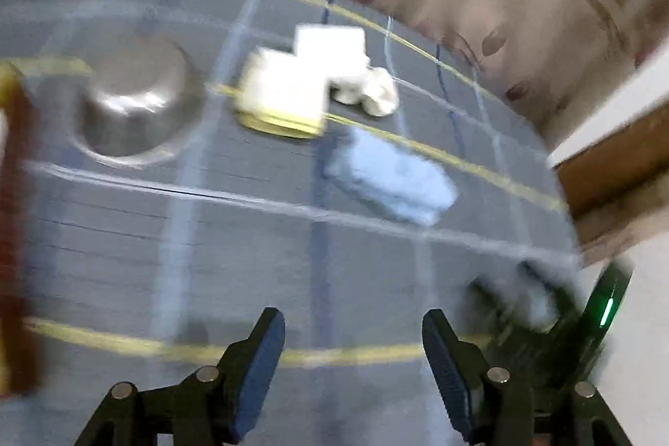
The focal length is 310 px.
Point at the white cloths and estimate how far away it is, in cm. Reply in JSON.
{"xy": [308, 78], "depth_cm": 28.0}
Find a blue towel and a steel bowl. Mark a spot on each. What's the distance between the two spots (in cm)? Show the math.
Blue towel: at (392, 180), depth ≈ 28.7 cm
Steel bowl: at (139, 101), depth ≈ 18.2 cm
Offset in the image plane ≈ 21.1 cm
Depth offset = 28.7 - 18.2 = 10.5 cm
Straight-line distance = sqrt(offset in the image plane^2 + depth offset^2) = sqrt(21.1^2 + 10.5^2) = 23.6 cm
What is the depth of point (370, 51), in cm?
40.7
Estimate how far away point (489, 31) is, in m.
0.446
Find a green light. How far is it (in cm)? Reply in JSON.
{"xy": [606, 313], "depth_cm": 18.1}
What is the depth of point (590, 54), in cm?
43.3
